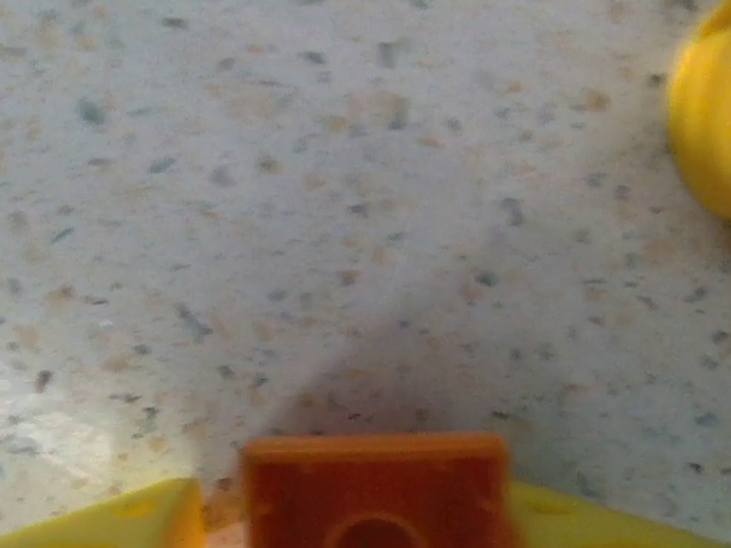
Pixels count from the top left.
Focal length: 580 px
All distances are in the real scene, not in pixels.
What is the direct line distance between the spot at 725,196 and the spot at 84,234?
92 mm
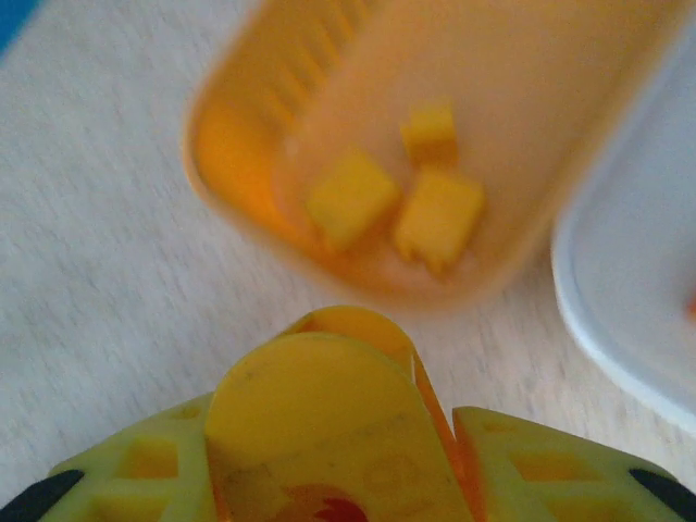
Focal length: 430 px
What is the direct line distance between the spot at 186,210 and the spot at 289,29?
120 mm
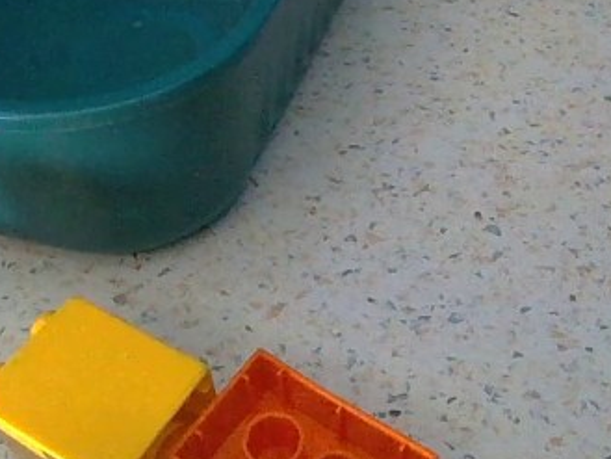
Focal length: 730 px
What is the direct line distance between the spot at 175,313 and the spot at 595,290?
119 mm
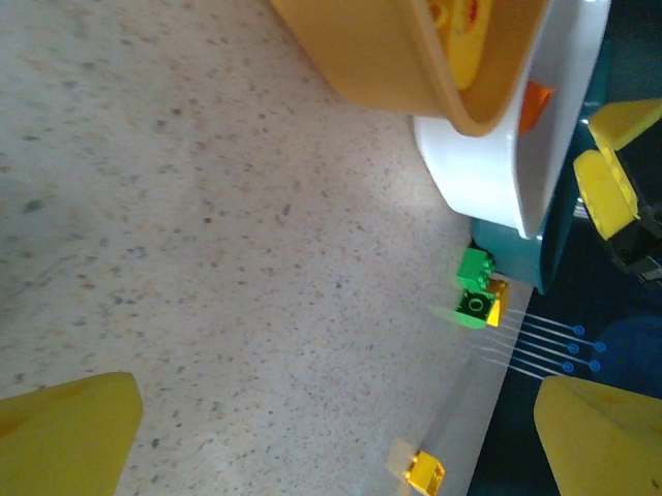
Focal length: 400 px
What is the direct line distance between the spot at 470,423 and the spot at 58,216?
618 mm
